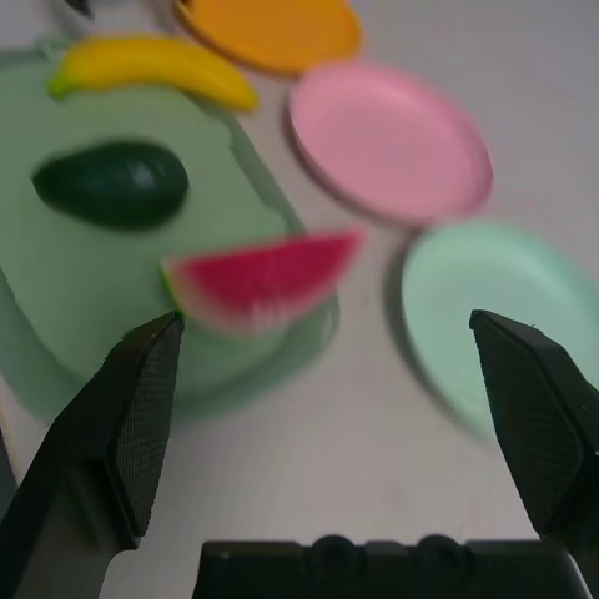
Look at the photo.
What sign is the dark green oval toy avocado's horizontal offset from centre if rightward counts as positive, negative or positive?
[a] positive
[b] negative
Answer: [b]
Would the dark green oval toy avocado be cut away before the middle if you cropped the photo bit by bit from its left side?
[a] yes
[b] no
Answer: [a]
If you traced a finger across the picture starting from its right side, would it hit the watermelon wedge after the curved yellow toy banana?
[a] yes
[b] no
Answer: [b]
Starting at the watermelon wedge in the picture, which horizontal direction leads away from the curved yellow toy banana, left or right?
[a] left
[b] right
Answer: [b]
